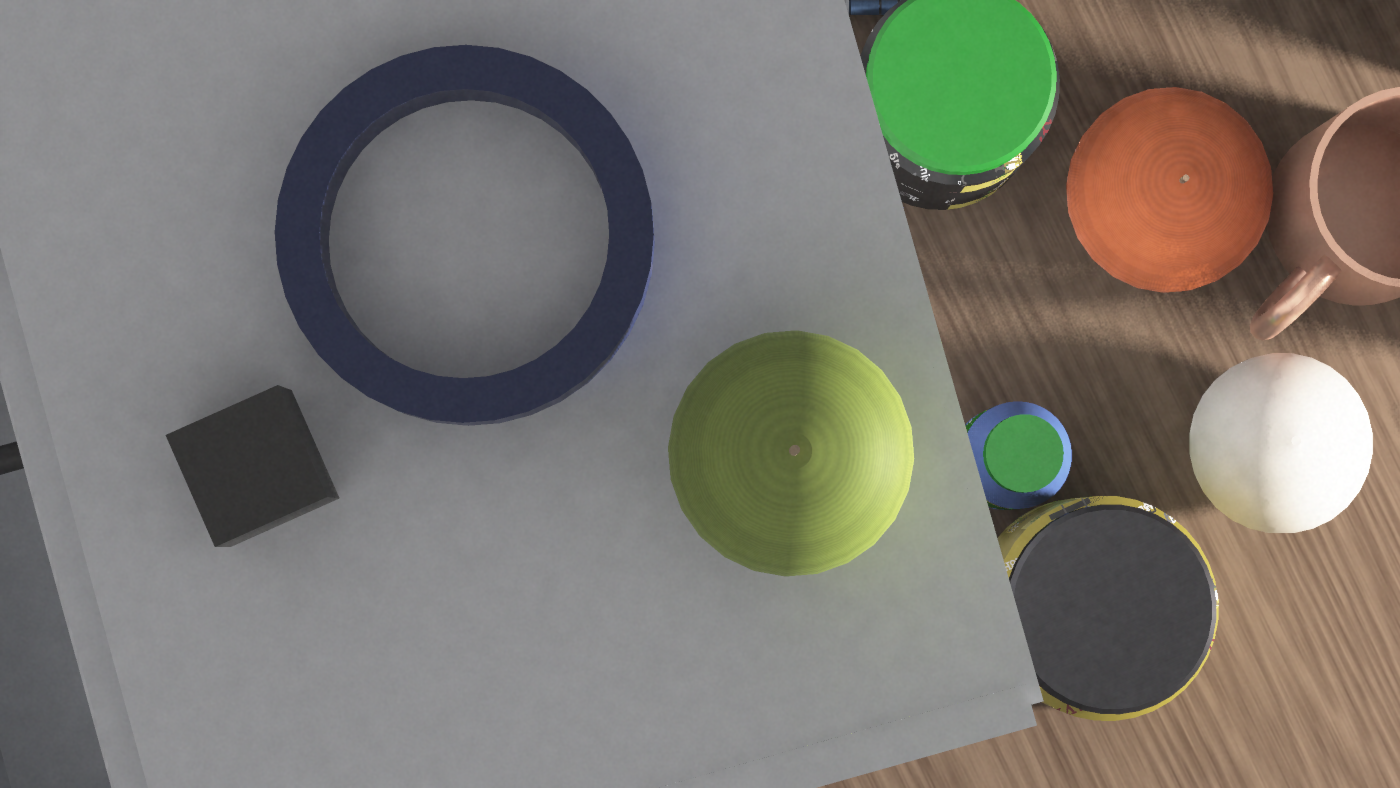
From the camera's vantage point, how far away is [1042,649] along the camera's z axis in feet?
4.309

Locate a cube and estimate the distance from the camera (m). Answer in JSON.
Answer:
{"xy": [252, 466], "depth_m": 0.906}

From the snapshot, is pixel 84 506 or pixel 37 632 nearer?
pixel 84 506

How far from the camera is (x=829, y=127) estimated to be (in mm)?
941

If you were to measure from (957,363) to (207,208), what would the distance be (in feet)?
1.807

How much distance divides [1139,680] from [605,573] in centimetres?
42.6

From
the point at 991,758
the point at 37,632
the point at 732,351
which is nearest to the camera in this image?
the point at 732,351

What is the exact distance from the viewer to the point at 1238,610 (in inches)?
56.36

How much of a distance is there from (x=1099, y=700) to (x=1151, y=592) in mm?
45

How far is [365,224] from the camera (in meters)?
0.940

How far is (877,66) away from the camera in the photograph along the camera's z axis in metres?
1.312

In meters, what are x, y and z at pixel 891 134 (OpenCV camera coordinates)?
(0.072, -0.097, 1.312)

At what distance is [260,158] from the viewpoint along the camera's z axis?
0.941m

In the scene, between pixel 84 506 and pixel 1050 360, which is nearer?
pixel 84 506

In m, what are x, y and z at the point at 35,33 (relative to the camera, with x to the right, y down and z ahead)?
(-0.179, -0.097, 0.942)

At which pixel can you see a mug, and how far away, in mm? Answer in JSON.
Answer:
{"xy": [1346, 211], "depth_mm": 1434}

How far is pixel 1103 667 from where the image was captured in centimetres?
131.3

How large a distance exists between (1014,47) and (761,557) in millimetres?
466

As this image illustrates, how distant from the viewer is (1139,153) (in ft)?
4.485
